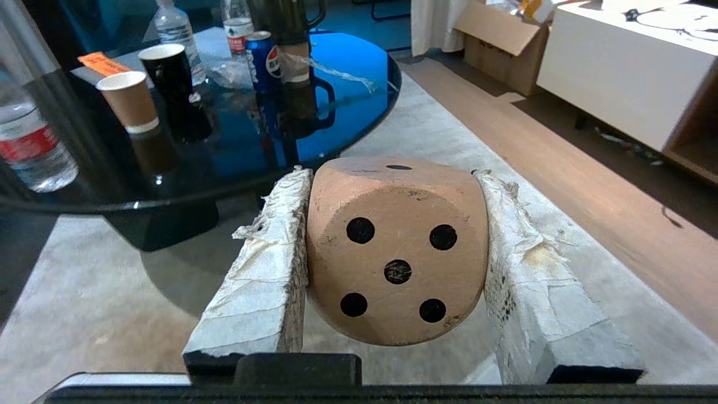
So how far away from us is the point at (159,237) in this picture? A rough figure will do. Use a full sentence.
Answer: The camera sees the point at (159,237) at a depth of 102 centimeters.
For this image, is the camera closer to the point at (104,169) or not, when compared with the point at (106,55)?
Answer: Yes.
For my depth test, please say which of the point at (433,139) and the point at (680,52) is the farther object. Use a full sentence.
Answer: Of the point at (433,139) and the point at (680,52), the camera is farther from the point at (433,139).
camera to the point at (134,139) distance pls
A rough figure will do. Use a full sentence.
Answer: From the viewpoint of this photo, the point at (134,139) is 68 centimeters away.
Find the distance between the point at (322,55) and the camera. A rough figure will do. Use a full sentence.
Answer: Measured from the camera, the point at (322,55) is 96 centimeters away.
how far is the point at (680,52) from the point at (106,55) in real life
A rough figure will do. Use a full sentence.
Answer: The straight-line distance between the point at (106,55) and the point at (680,52) is 164 centimeters.
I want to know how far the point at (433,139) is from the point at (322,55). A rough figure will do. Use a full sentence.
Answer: A string stretched from the point at (433,139) to the point at (322,55) would measure 64 centimeters.
